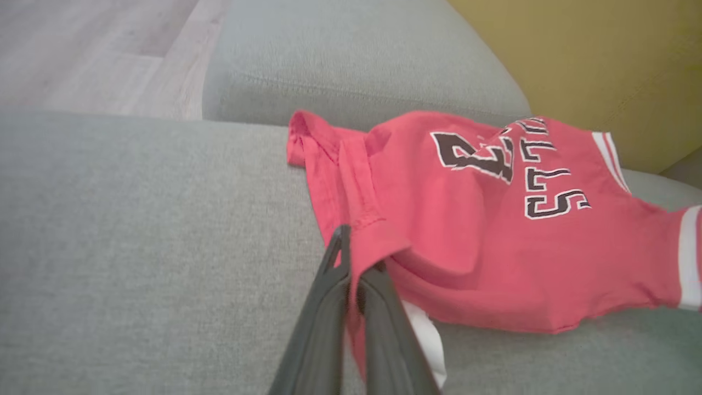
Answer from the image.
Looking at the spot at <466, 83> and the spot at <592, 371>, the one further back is the spot at <466, 83>.
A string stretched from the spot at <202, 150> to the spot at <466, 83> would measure 413 mm.
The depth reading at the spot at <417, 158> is 193 mm.
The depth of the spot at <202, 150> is 202 mm.
